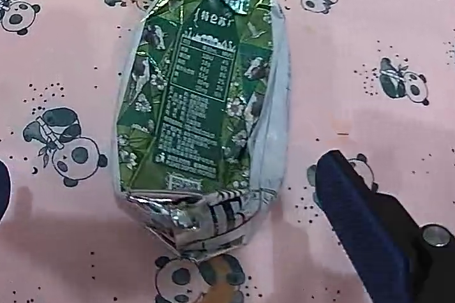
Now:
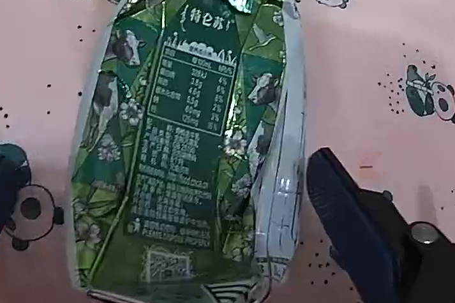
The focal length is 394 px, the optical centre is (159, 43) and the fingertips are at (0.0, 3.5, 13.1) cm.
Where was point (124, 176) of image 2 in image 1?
[153, 123]
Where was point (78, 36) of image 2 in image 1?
[117, 34]
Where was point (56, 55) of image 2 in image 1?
[100, 47]
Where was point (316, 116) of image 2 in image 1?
[300, 94]
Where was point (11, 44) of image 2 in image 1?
[66, 40]
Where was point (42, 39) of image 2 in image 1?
[90, 36]
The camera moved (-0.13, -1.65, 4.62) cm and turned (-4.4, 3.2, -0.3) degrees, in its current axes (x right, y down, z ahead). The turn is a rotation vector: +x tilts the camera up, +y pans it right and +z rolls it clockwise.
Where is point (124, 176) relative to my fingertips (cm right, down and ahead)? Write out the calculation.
Match in image 1: (153, 123)
Lens distortion: small
With the camera's turn undone = (153, 123) rotated by (4.4, -3.2, 0.3) degrees = (131, 92)
Disparity in y = 92 - 176 = -84 px
Pixels from centre = 92 - 43 = 49 px
Depth = (focal length * move down - pixels from centre * move ahead) / disparity = (394 * (-1.65) - 49 * 4.62) / (-84) = (-650.1 - 226.38) / (-84) = -876.48 / (-84) = 10.4 cm
Right of the camera ~ -1.0 cm
Down from the camera ~ 3.7 cm
From the fingertips = (right, down, depth) - fingertips = (-1.0, 3.7, 10.4) - (0.0, 3.5, 13.1) = (-1.0, 0.2, -2.7) cm
Would the fingertips close on that exact spot? maybe
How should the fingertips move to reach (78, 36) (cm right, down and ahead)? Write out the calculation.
Match in image 1: (117, 34)
Lens distortion: small
With the camera's turn undone = (117, 34) rotated by (4.4, -3.2, 0.3) degrees = (94, 3)
Disparity in y = 3 - 36 = -33 px
Pixels from centre = 3 - 43 = -40 px
Depth = (focal length * move down - pixels from centre * move ahead) / disparity = (394 * (-1.65) - (-40) * 4.62) / (-33) = (-650.1 - (-184.8)) / (-33) = -465.3 / (-33) = 14.1 cm
Right of the camera = (x - centre x) * depth / focal length = (78 - 159) * 14.1 / 394 = -2.9 cm
Down from the camera = (y - centre y) * depth / focal length = (36 - 43) * 14.1 / 394 = -0.3 cm
From the fingertips = (right, down, depth) - fingertips = (-2.9, -0.3, 14.1) - (0.0, 3.5, 13.1) = (-2.9, -3.8, 1.0) cm
Would the fingertips close on that exact spot? no
